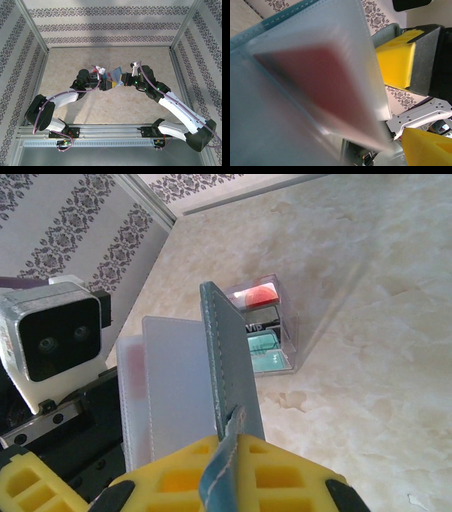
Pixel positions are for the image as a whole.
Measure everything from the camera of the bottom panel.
Operator: Which direction, left or right, aligns the end effector with the frosted sleeve at pixel column 173, row 385? Return JSON.
Robot: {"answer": "left"}
Operator: What's the along-axis gap between the gripper tips and the frosted sleeve at pixel column 173, row 385? (Unit: centimetres) Return JSON.
Robot: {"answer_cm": 3.9}
